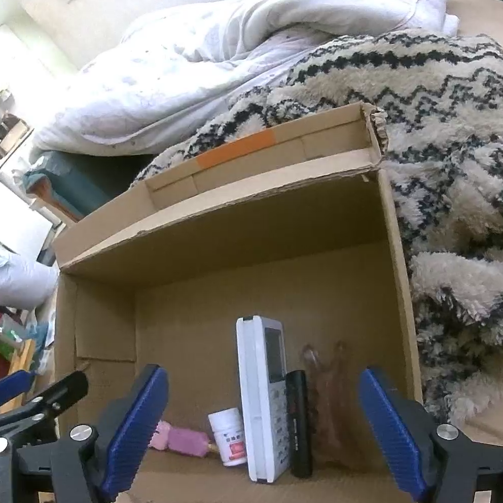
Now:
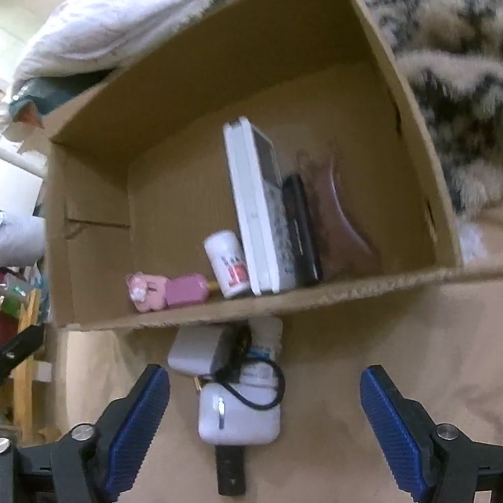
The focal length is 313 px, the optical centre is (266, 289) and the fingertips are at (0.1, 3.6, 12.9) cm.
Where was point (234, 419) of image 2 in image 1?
out of view
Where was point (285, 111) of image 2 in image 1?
[298, 292]
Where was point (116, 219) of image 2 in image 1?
[123, 355]
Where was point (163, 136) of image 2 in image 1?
[176, 279]
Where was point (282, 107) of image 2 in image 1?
[296, 286]
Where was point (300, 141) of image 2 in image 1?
[310, 329]
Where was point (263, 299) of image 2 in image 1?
[258, 487]
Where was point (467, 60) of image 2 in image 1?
[490, 271]
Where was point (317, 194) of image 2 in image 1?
[318, 393]
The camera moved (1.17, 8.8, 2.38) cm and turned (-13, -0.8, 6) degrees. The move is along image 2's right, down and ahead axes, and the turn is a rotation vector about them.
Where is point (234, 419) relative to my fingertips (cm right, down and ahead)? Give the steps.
Match in image 1: out of view, so can't triangulate
Estimated depth ≈ 19.0 cm
Right of the camera ≈ -2.1 cm
Down from the camera ≈ 8.4 cm
From the fingertips = (right, down, depth) - fingertips = (-2.1, 8.4, 19.0) - (0.1, 3.6, 12.9) = (-2.2, 4.8, 6.1) cm
Between the fingers? no
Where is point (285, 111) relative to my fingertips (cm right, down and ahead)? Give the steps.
Match in image 1: (298, 292)
Lens distortion: too large to triangulate
Estimated depth ≈ 22.6 cm
Right of the camera ≈ 1.5 cm
Down from the camera ≈ -14.6 cm
From the fingertips = (right, down, depth) - fingertips = (1.5, -14.6, 22.6) - (0.1, 3.6, 12.9) = (1.4, -18.2, 9.7) cm
Between the fingers? no
